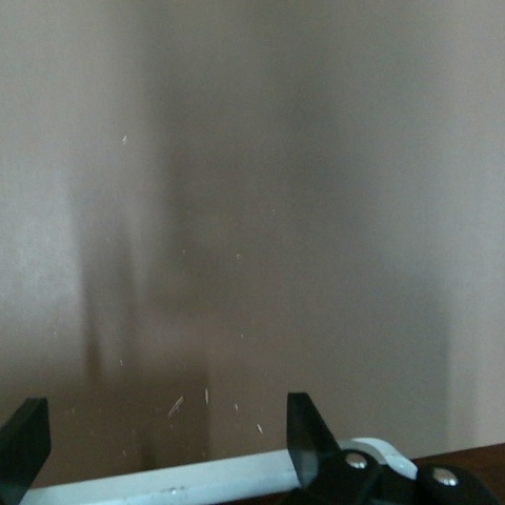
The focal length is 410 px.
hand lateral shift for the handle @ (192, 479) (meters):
0.009 right
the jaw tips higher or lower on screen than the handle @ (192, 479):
higher
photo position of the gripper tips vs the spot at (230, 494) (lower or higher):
higher
